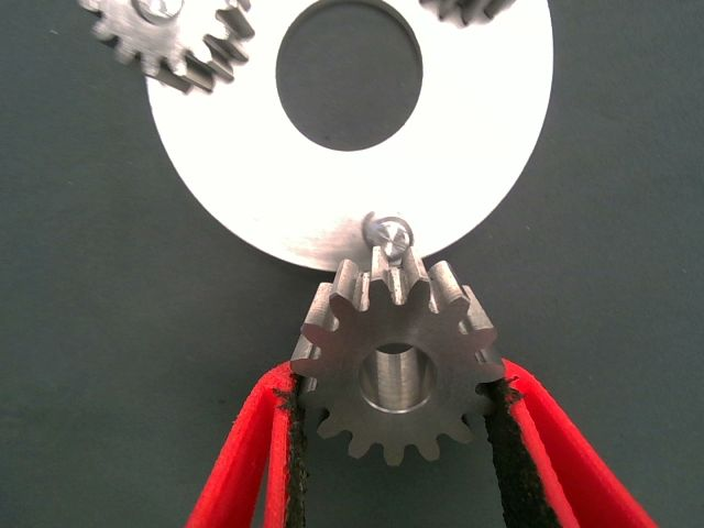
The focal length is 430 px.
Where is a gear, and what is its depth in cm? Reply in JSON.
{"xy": [419, 343], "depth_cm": 8.1}
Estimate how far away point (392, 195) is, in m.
0.156
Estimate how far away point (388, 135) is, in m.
0.155
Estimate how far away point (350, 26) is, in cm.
14.9
